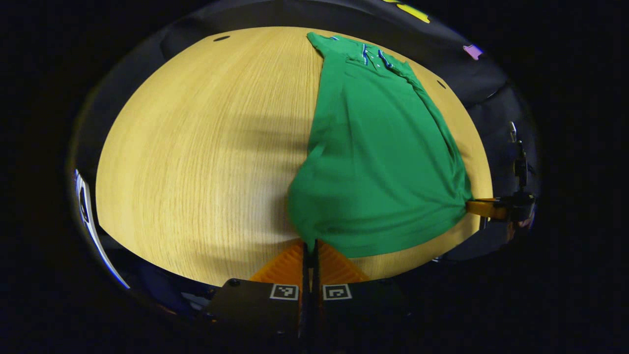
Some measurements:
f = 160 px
Check whether the distance from the camera to the pale wooden table seen at (196, 162) is below 7 cm.
Answer: No.
Check whether the distance from the camera to the surface at (361, 98) is below 10 cm.
Answer: No.
Check whether the distance from the camera to the green shirt seen at (378, 162) is below 38 cm.
Answer: Yes.
Check whether the distance from the camera to the surface at (312, 191) is below 40 cm.
Answer: Yes.
Check whether the distance from the camera to the surface at (285, 113) is below 40 cm.
Answer: Yes.
